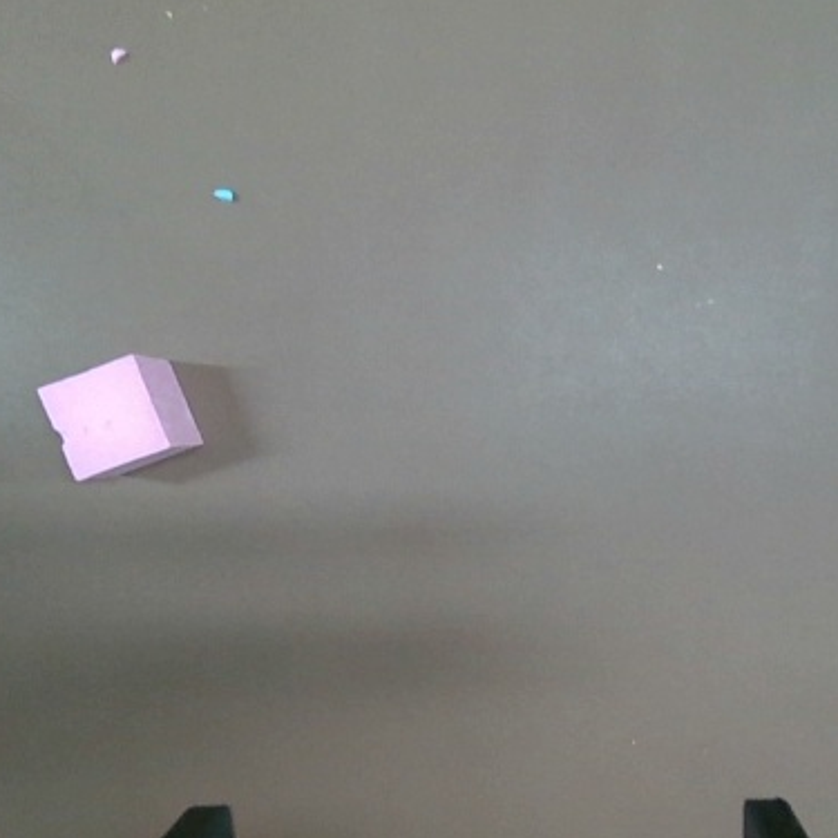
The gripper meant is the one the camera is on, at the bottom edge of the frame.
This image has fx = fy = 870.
Q1. Operator check: the pink block at column 124, row 416 left or right of TCP?
A1. Left, no doubt.

Q2. wrist cam: the pink block at column 124, row 416 above or below the jaws' center line, how far
[cm]
A2. Around 6.7 centimetres up, I think.

Q3. What advance is still needed to bring the fingertips level with the pink block at column 124, row 416, in cm?
A3. 36.4 centimetres or so.

